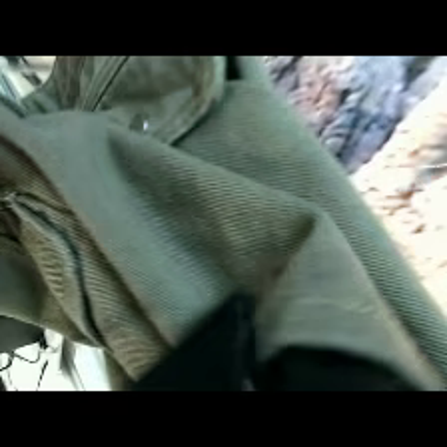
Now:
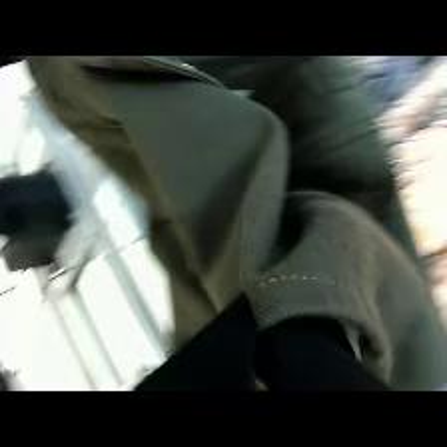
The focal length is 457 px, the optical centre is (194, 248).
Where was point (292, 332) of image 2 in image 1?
on the gripper
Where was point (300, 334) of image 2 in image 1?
on the gripper
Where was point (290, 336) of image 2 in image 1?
on the gripper
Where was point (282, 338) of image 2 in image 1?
on the gripper
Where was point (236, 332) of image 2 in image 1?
on the gripper
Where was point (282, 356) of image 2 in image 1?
on the gripper
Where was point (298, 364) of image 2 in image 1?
on the gripper
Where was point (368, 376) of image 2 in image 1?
on the gripper
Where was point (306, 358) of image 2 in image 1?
on the gripper
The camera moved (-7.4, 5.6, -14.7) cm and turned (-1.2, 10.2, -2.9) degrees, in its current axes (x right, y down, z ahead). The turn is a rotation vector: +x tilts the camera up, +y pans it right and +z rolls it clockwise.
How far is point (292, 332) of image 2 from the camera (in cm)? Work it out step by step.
Match in image 1: it moves with the camera, so can't triangulate
Depth ≈ 12.4 cm
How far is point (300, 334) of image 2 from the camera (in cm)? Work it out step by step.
Match in image 1: it moves with the camera, so can't triangulate
Depth ≈ 12.2 cm
